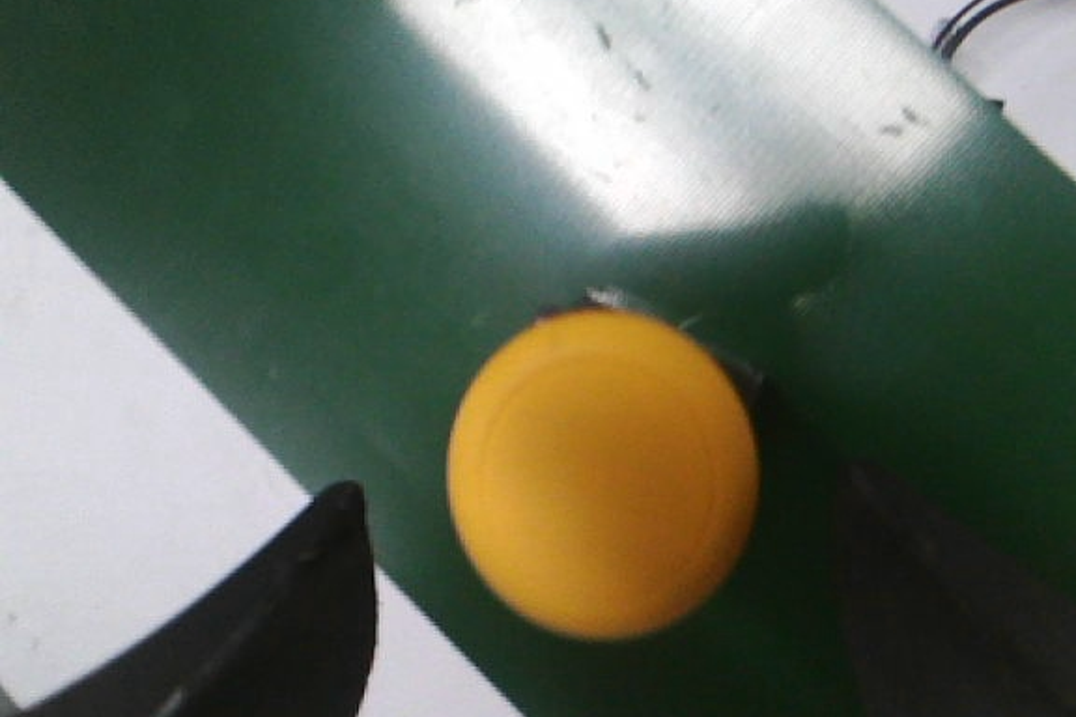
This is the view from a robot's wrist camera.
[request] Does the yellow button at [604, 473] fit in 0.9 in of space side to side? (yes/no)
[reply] no
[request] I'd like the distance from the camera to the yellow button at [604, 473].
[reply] around 10.4 cm
